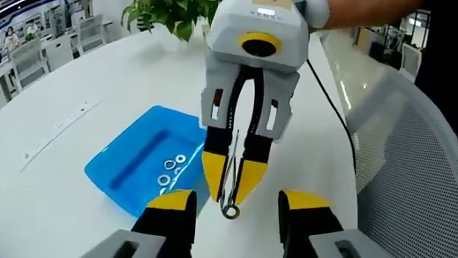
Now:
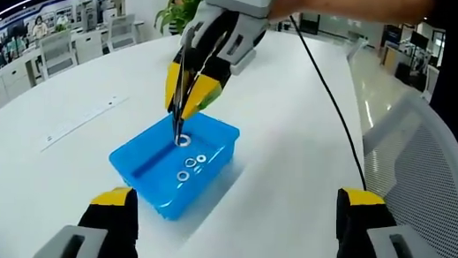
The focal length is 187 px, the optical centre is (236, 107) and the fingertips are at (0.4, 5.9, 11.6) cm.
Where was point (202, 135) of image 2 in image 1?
[179, 133]
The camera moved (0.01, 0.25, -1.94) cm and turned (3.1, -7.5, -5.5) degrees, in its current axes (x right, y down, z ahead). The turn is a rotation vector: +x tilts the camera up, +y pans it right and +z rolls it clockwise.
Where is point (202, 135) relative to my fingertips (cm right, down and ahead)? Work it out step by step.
Match in image 1: (179, 133)
Lens distortion: small
Corrected for the turn = (179, 133) rotated by (-3.1, 7.5, 5.5) degrees = (202, 138)
Disparity in y = 138 - 135 = 3 px, too small to triangulate
Depth ≈ 32.4 cm
Right of the camera = (x - centre x) · depth / focal length = (202 - 236) · 32.4 / 187 = -5.9 cm
Down from the camera = (y - centre y) · depth / focal length = (135 - 107) · 32.4 / 187 = 4.9 cm
Offset = (right, down, depth) - fingertips = (-5.9, 4.9, 32.4) - (0.4, 5.9, 11.6) = (-6.3, -1.0, 20.8) cm
If I closed now, would that point be between the fingertips? no
